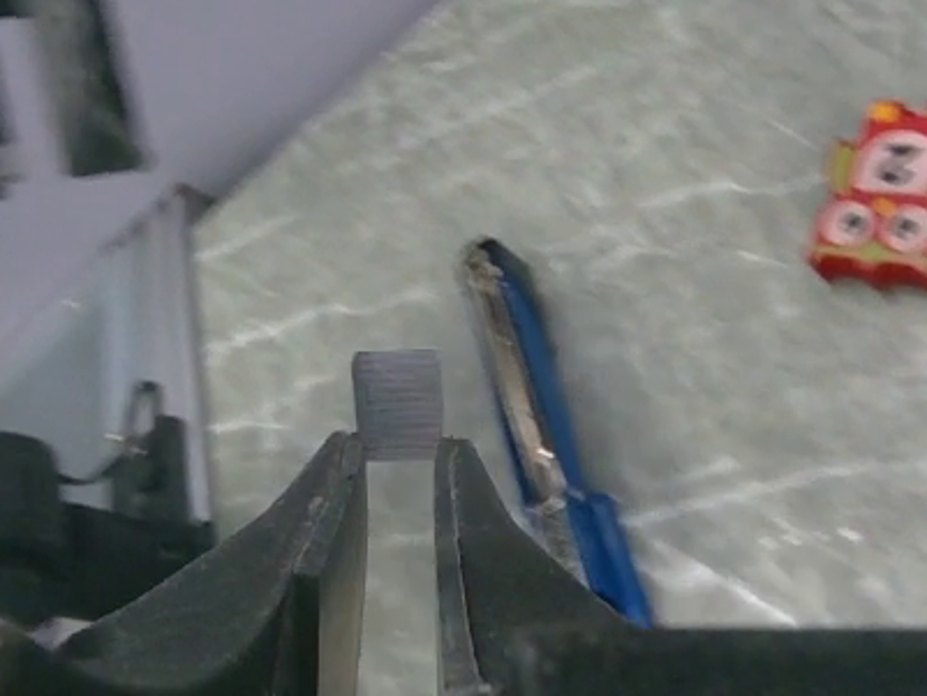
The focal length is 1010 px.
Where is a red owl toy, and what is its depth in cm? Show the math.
Position in the image: (916, 172)
Edges: (881, 287), (925, 113)
Size in the image = √((925 - 881)² + (287 - 113)²) = 179 px
True size ≈ 6.7 cm
Depth = focal length · true size / size in the image = 1010 · 6.7 / 179 = 37.8 cm
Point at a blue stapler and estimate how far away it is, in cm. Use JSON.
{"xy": [569, 512], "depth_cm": 40.0}
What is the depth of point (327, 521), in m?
0.104
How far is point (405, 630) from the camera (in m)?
0.467
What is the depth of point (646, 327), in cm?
44.1
